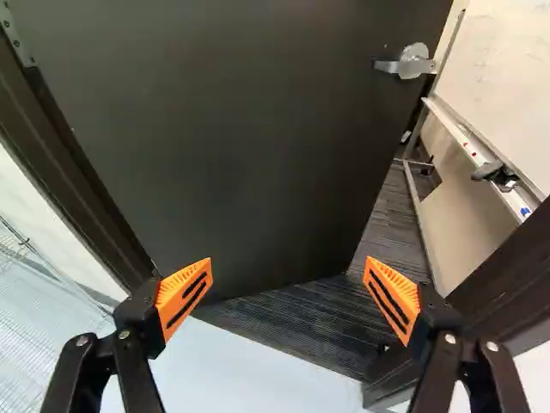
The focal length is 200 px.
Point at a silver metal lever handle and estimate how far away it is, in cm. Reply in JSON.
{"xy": [412, 64], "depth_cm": 47.2}
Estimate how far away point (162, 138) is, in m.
0.496
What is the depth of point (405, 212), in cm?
160.3
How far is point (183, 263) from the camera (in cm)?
81.2
